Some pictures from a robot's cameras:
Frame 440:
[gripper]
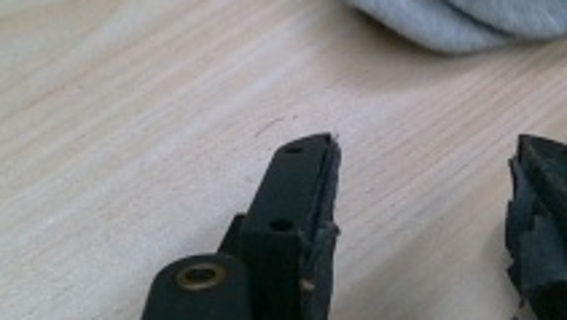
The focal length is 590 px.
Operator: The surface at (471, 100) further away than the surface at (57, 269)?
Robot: Yes
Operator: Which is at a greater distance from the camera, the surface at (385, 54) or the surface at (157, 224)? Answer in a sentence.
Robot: For the surface at (385, 54) versus the surface at (157, 224), the deeper object is the surface at (385, 54).
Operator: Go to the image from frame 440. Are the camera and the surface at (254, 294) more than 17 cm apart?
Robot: No
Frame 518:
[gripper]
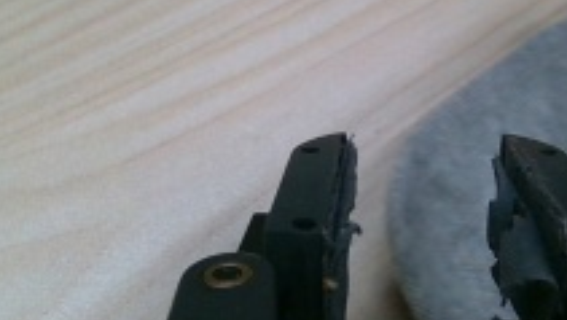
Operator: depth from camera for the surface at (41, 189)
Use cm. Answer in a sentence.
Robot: Relative to the camera, the surface at (41, 189) sits at a depth of 14.4 cm.
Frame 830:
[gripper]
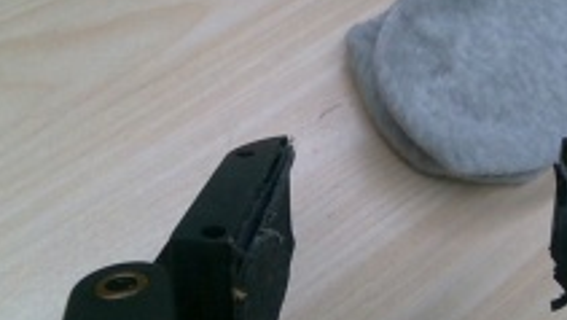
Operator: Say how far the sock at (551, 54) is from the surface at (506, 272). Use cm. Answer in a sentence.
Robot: Taking depth into account, the sock at (551, 54) and the surface at (506, 272) are 7.5 cm apart.
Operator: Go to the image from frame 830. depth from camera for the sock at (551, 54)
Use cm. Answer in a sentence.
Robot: Seen from the camera, the sock at (551, 54) lies at a depth of 17.9 cm.
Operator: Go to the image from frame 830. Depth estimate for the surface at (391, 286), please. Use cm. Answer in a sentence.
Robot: The depth at the surface at (391, 286) is 15.3 cm.
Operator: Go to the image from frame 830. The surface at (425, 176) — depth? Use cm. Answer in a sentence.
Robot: The camera sees the surface at (425, 176) at a depth of 17.0 cm.
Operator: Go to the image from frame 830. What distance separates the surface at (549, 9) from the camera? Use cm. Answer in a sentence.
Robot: The depth of the surface at (549, 9) is 18.8 cm.
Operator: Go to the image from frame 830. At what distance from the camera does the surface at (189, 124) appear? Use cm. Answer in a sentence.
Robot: The camera sees the surface at (189, 124) at a depth of 18.1 cm.
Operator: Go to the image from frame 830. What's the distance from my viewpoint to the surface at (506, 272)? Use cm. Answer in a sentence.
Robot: Looking through the camera, the surface at (506, 272) is about 15.4 cm away.
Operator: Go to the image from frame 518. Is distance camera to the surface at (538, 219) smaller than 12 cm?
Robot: Yes
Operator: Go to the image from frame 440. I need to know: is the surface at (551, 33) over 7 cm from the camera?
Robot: Yes
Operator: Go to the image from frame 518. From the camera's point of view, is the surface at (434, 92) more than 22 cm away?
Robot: No
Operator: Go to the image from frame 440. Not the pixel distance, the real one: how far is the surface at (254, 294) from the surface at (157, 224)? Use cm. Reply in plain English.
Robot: Straight-line distance, the surface at (254, 294) to the surface at (157, 224): 7.0 cm.
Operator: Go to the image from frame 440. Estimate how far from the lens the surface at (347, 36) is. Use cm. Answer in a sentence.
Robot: The range from the camera to the surface at (347, 36) is 16.6 cm.
